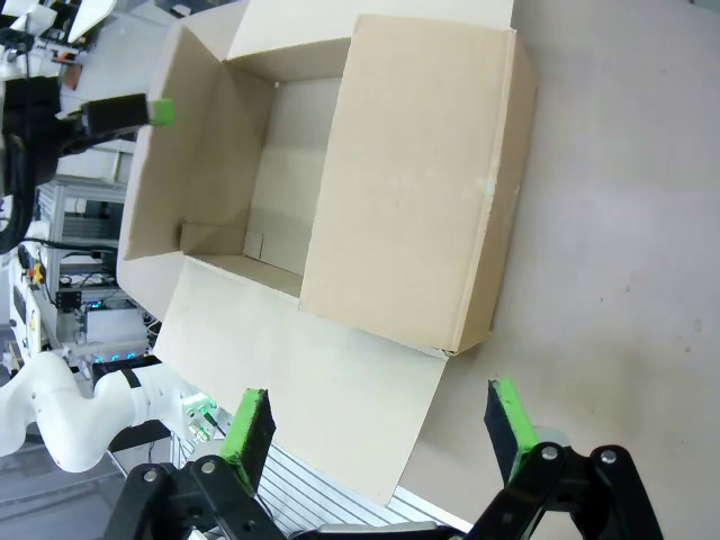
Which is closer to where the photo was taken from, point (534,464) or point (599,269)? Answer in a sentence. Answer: Point (534,464) is nearer the lens.
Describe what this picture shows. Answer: An open, apparently empty box sits on a tan surface, with black gripper fingers with green pads in front of it, and a white robot arm and lab equipment in the background.
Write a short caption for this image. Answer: A robot gripper reaches toward an open carton in a workshop.
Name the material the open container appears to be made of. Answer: Brown cardboard
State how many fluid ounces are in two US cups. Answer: 16 fluid ounces
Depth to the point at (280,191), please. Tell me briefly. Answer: 0.485 m, roughly.
